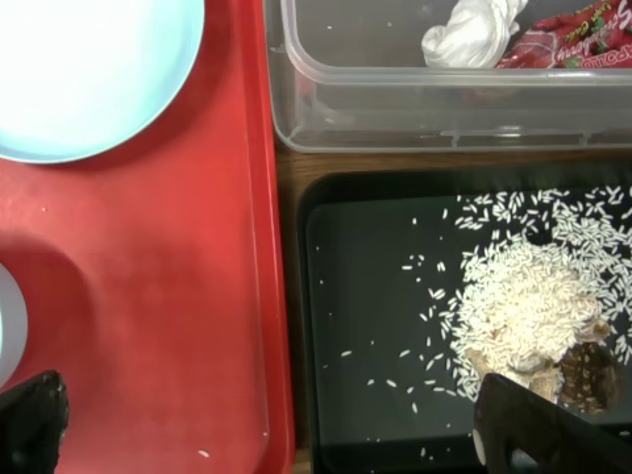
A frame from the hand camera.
[request] What distance separates the rice @ column 526, row 310 from the camera (meters)? Leave out the unit.
[reply] 0.273
[request] How far into the scene is the black tray @ column 381, row 265, counting from the camera (meters)? Leave out the unit.
[reply] 0.269
[request] What depth does the camera see the point at column 275, row 148 at (meters)? Leave out the unit.
[reply] 0.265
[request] Give me the range from the camera to the point at column 327, row 408. [meters] Leave out the unit.
[reply] 0.256
